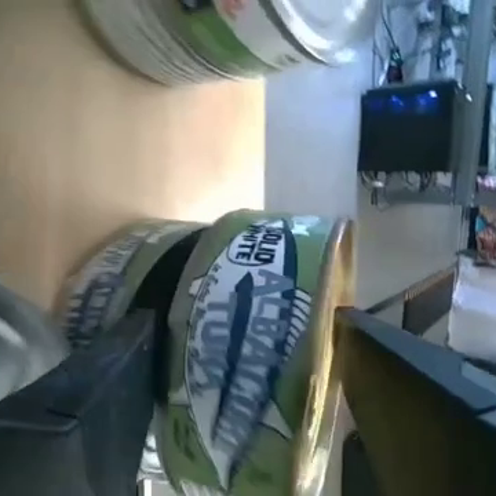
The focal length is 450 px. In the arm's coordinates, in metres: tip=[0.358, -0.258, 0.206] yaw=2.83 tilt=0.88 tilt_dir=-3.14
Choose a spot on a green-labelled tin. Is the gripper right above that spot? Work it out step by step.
Green-labelled tin: pixel (244, 360)
Where the gripper would land: (96, 286)
Gap right in the image ≈ -0.017 m (as if seen from straight overhead; perspective puts the point's pixel right of the landing spot)
Gap up in the image ≈ -0.001 m
Image right, in the arm's axes = (cos(yaw), sin(yaw)) = (cos(2.83), sin(2.83)) = (-0.952, 0.307)
Image up, in the arm's axes = (-sin(yaw), cos(yaw)) = (-0.307, -0.952)
Move = gap right × image right + gap up × image up = -0.017 × (-0.952, 0.307) + (-0.001) × (-0.307, -0.952) = (0.016, -0.004) m
New position = tip + move = (0.358, -0.258) + (0.016, -0.004) = (0.374, -0.262) m
Length of the move = √(0.016² + (-0.004)²) = 0.016 m
Lined up (within 0.02 m)? 0.016 < 0.02, so yes
